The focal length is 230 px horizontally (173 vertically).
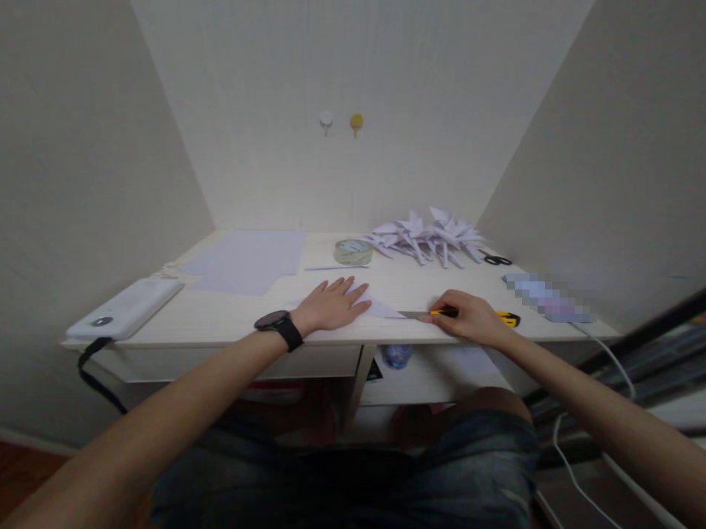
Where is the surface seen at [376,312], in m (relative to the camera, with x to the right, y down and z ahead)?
(0.038, 0.106, 0.381)

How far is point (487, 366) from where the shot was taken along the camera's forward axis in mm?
605

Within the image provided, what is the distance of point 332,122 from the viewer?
0.53 m

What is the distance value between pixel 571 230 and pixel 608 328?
9.74 inches

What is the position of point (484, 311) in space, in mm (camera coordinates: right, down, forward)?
(182, 87, 329)

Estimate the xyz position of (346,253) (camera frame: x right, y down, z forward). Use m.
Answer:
(-0.015, -0.032, 0.513)

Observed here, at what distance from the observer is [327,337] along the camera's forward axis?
1.101 feet

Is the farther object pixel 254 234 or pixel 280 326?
pixel 254 234

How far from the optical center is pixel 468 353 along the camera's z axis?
63.1 cm

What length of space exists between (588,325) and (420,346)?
355 mm

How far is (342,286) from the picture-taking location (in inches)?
17.21

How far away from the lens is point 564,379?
0.868 ft

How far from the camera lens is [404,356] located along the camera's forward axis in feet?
1.98

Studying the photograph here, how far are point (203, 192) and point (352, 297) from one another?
21.03 inches

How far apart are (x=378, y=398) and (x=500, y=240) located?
23.78 inches

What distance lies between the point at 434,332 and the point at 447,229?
0.36 meters

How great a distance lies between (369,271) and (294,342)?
0.882 feet

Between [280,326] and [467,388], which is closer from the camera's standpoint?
[280,326]

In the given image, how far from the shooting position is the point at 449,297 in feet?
1.19

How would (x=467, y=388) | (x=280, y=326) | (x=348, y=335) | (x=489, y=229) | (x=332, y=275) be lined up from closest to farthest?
(x=280, y=326)
(x=348, y=335)
(x=332, y=275)
(x=467, y=388)
(x=489, y=229)

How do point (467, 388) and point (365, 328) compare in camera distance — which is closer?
point (365, 328)

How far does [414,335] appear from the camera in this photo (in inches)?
13.65

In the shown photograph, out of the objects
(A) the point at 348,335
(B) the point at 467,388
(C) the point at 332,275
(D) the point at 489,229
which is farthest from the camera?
(D) the point at 489,229
